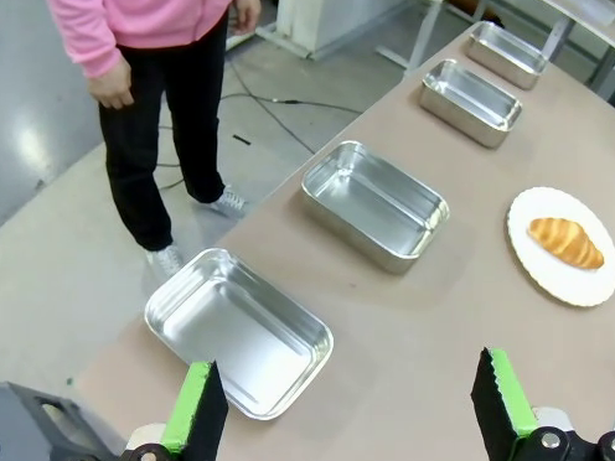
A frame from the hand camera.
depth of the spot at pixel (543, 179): 29.1 inches
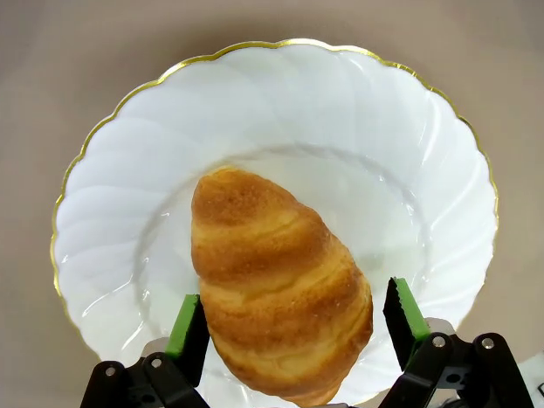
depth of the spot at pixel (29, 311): 5.8 inches
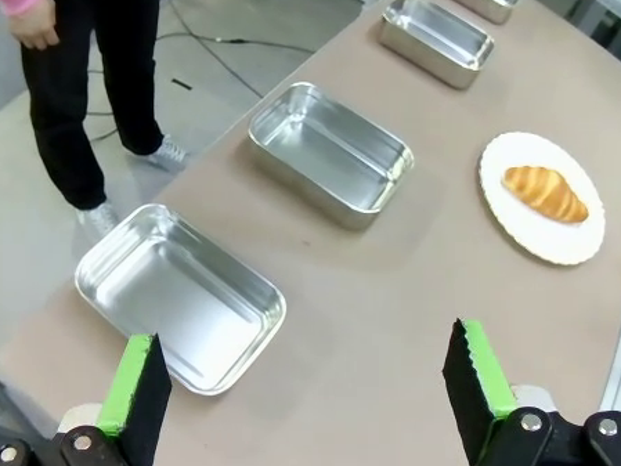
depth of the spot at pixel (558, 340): 23.0 inches
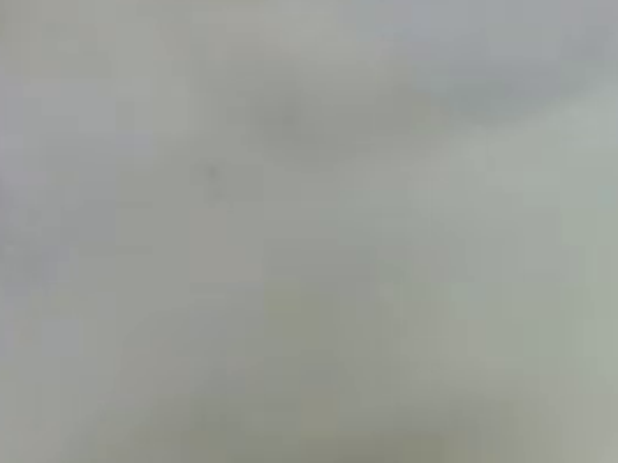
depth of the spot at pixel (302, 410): 10.8 inches
